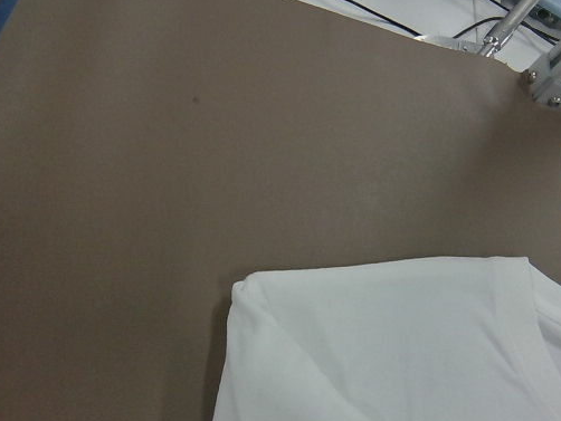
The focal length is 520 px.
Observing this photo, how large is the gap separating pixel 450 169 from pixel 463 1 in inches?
14.43

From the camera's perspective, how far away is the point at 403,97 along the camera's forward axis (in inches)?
14.47

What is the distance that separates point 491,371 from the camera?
0.941ft

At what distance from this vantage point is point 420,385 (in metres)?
0.272

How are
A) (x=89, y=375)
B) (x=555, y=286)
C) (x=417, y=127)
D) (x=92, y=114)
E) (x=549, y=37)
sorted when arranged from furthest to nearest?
(x=549, y=37), (x=417, y=127), (x=555, y=286), (x=92, y=114), (x=89, y=375)

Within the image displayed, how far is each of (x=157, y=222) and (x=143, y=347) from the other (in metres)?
0.065

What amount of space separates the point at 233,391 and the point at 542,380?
179 millimetres

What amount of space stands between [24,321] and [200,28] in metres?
0.212

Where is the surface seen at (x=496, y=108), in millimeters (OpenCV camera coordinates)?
(163, -77, 388)

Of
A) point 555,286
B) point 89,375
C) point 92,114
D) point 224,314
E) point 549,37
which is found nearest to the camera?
point 89,375

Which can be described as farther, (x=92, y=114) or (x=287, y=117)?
(x=287, y=117)

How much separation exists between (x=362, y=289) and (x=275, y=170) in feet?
0.283

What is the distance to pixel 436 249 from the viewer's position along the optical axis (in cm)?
31.5

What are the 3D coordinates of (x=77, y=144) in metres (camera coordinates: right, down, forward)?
(-0.109, -0.036, 0.282)

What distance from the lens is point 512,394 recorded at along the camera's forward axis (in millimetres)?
284

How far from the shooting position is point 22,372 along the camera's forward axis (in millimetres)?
225

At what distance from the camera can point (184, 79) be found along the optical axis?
1.056 feet

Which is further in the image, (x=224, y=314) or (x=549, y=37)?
(x=549, y=37)

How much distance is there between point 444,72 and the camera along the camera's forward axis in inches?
15.45

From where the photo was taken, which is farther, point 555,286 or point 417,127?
point 417,127

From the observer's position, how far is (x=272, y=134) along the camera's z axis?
321mm

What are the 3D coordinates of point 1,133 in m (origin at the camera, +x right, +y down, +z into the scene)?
(-0.145, -0.040, 0.273)

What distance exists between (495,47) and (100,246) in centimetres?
46.9
